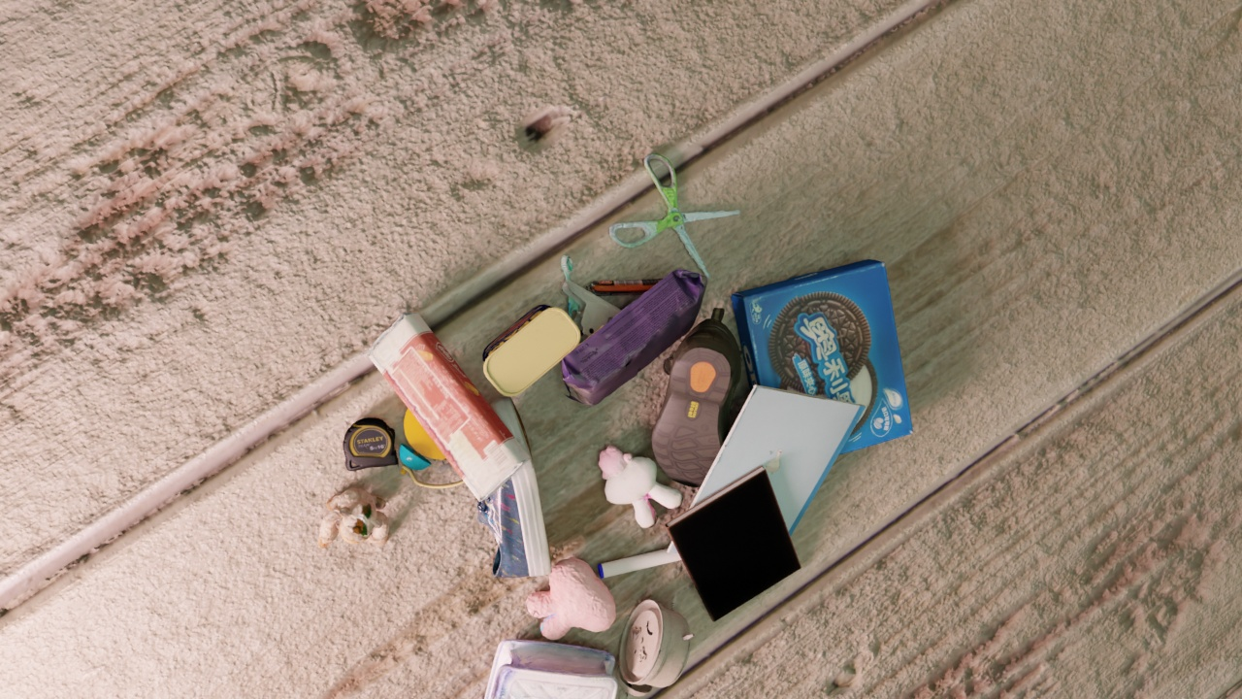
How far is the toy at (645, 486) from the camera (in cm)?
113.2
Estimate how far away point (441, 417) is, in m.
1.000
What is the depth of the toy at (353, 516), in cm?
103.8
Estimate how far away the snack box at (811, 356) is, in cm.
115.5
